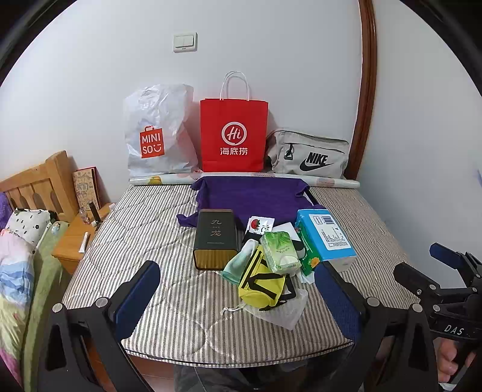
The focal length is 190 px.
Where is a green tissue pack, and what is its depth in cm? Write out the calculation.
Position in the image: (280, 253)
Opposite edges: (271, 231), (287, 274)
Size in pixels = √((287 − 271)² + (274 − 231)²) = 46 px
Real size ≈ 7.9 cm
Depth = focal length × real size ÷ size in pixels = 190 × 7.9 ÷ 46 = 32.6 cm
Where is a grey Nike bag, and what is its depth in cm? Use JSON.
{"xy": [293, 151], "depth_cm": 63.5}
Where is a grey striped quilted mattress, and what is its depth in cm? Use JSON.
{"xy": [183, 327], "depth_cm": 24.8}
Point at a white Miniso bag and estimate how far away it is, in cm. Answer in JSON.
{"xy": [158, 140], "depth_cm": 52.0}
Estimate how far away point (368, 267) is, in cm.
35.3
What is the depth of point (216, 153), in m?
0.634
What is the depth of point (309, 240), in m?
0.359
